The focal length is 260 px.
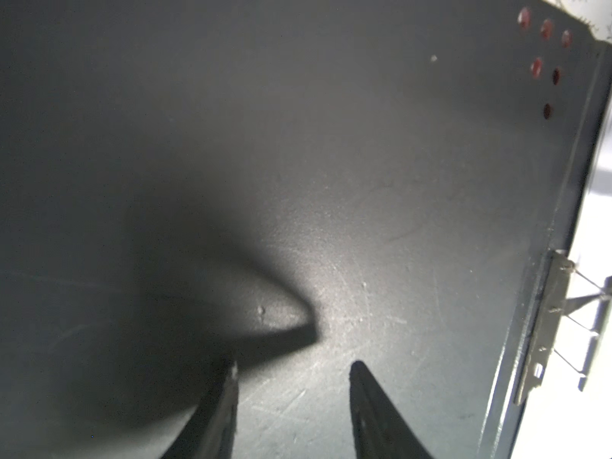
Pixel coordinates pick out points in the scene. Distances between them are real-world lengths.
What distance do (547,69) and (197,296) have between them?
18.2 cm

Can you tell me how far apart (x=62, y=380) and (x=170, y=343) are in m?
0.03

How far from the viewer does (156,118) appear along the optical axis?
69mm

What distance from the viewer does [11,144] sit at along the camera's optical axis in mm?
59

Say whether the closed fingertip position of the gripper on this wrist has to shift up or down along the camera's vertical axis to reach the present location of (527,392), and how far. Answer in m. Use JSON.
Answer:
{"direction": "down", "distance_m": 0.052}

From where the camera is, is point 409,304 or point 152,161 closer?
point 152,161

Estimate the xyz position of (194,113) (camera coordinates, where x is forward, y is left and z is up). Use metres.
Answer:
(0.073, 0.032, 0.031)

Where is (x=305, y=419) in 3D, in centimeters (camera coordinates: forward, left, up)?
(11.0, 0.1, -7.6)

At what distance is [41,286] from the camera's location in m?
0.07

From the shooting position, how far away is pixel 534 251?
0.15m

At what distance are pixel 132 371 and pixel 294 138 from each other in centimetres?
8.7

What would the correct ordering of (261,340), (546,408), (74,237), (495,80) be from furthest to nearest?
(546,408)
(495,80)
(261,340)
(74,237)

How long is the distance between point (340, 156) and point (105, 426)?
0.11m

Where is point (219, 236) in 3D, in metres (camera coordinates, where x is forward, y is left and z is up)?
(0.082, 0.028, -0.002)

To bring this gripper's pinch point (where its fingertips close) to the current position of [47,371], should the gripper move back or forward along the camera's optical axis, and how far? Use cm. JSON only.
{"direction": "back", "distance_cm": 2.4}

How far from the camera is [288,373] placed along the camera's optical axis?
0.10 meters

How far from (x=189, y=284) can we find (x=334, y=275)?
0.05 m

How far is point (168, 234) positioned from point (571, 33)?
7.85 inches

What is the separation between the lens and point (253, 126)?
0.08m

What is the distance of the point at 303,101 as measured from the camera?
8.5cm

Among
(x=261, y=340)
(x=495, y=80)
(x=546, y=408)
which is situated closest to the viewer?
(x=261, y=340)

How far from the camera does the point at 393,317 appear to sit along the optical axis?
119 mm

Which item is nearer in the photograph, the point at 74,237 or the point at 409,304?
the point at 74,237

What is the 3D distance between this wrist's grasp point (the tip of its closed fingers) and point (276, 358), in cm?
0.9

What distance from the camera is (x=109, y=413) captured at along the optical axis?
78 mm

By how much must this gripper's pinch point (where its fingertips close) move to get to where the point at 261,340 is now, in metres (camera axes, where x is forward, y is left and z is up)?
(0.001, 0.011, 0.013)

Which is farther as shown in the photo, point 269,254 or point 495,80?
point 495,80
